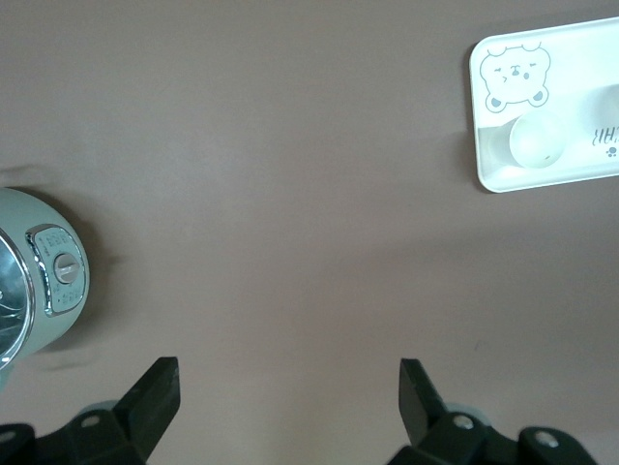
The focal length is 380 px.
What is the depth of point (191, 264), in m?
0.585
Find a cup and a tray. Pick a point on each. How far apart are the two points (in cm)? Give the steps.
Cup: at (537, 141), depth ≈ 54.1 cm
Tray: at (497, 174), depth ≈ 56.2 cm
Offset in the image plane ≈ 6.6 cm
Depth offset = 56.2 - 54.1 = 2.1 cm
Total distance = sqrt(offset in the image plane^2 + depth offset^2) = sqrt(6.6^2 + 2.1^2) = 6.9 cm
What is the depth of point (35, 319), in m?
0.464
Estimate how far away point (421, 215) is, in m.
0.575
